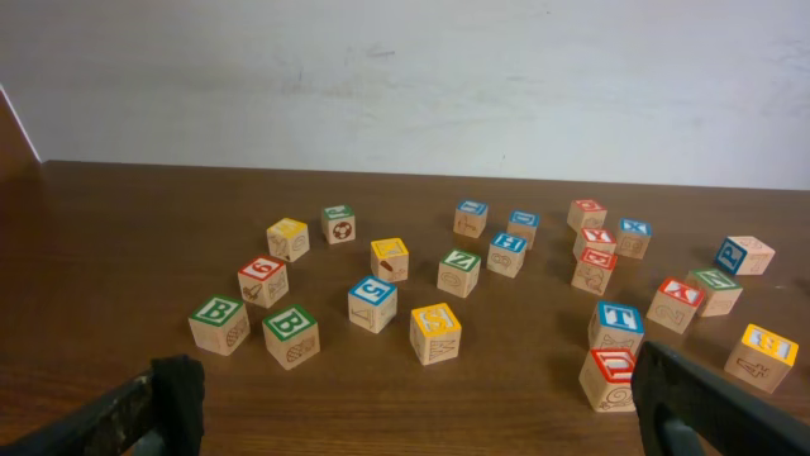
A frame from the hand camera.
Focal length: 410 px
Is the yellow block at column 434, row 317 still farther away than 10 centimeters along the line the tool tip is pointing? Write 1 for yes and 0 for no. 1
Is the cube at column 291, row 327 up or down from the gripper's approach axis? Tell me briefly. Shift down.
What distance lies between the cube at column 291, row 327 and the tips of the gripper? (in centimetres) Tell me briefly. That's about 22.2 centimeters.
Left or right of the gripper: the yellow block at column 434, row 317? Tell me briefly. Right for the yellow block at column 434, row 317.
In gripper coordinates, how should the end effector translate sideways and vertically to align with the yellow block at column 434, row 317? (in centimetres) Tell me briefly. Go 2.2 centimeters to the right and 12.5 centimeters down.
